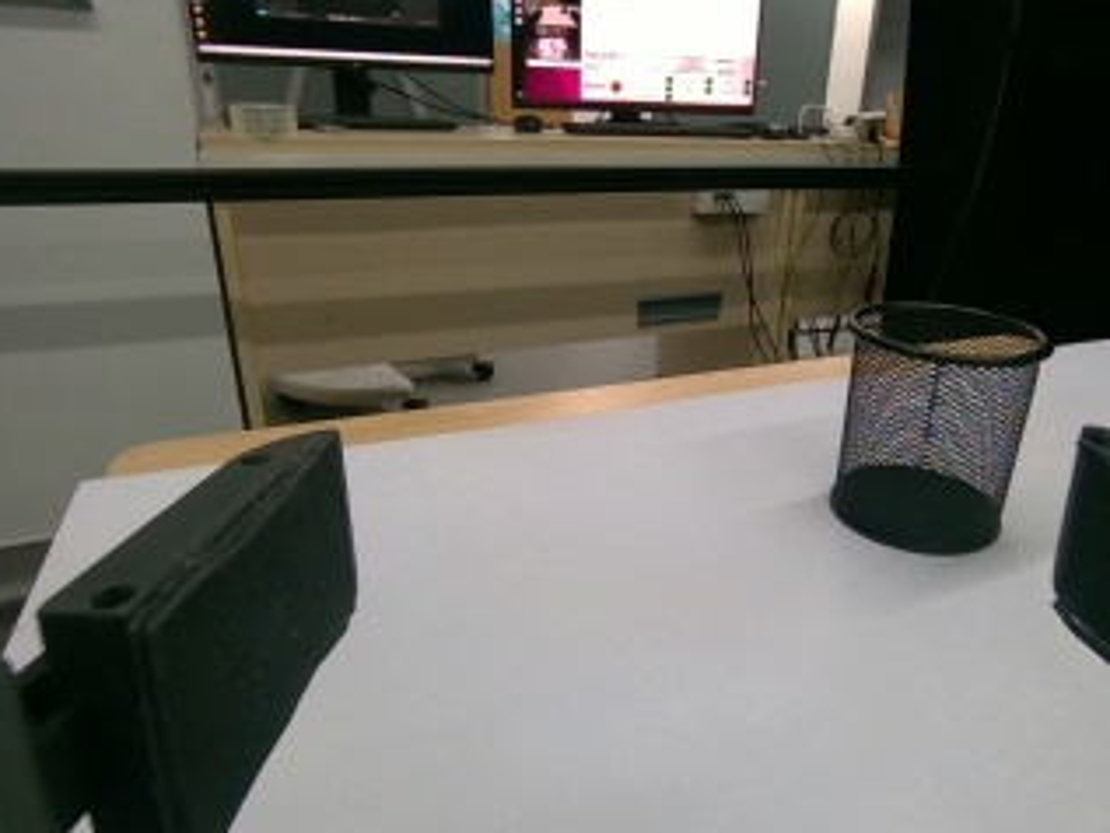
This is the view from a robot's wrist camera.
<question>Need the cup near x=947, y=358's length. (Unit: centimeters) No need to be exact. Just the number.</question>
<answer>12</answer>
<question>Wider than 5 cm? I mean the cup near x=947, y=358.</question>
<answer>yep</answer>
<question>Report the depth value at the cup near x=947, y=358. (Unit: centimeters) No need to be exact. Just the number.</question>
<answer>32</answer>
